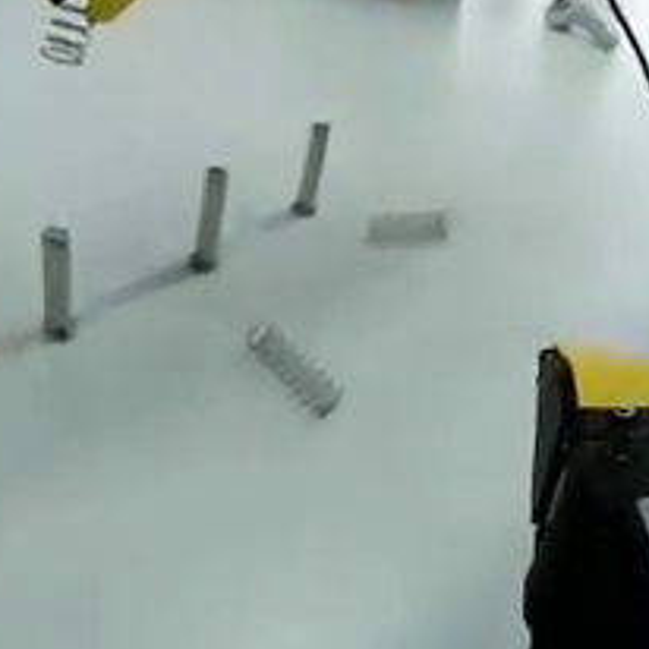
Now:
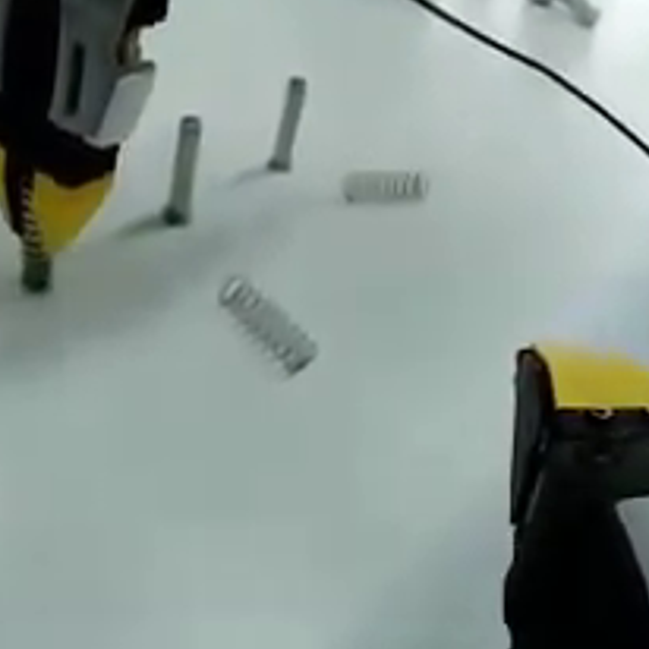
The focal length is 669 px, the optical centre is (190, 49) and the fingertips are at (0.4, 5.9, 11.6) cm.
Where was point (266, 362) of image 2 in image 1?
[293, 408]
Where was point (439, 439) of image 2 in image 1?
[459, 486]
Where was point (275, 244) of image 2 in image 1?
[301, 288]
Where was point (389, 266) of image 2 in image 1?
[412, 306]
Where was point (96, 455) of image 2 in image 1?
[123, 500]
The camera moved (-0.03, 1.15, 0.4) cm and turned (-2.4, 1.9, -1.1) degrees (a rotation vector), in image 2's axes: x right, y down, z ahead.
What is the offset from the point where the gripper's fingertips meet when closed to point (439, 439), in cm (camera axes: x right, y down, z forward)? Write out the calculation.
Match in image 1: (459, 486)
Lens distortion: too large to triangulate
Estimated depth: about 22.2 cm
Right of the camera: about 10.0 cm
Down from the camera: about 15.7 cm
Offset = (right, down, depth) - fingertips = (10.0, 15.7, 22.2) - (0.4, 5.9, 11.6) = (9.6, 9.8, 10.6) cm
Would closing now pinch that exact spot? no
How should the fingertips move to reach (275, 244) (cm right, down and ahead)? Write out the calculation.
Match in image 1: (301, 288)
Lens distortion: too large to triangulate
Estimated depth: about 33.4 cm
Right of the camera: about 4.4 cm
Down from the camera: about 10.1 cm
Offset = (right, down, depth) - fingertips = (4.4, 10.1, 33.4) - (0.4, 5.9, 11.6) = (4.0, 4.2, 21.8) cm
Would closing now pinch that exact spot? no
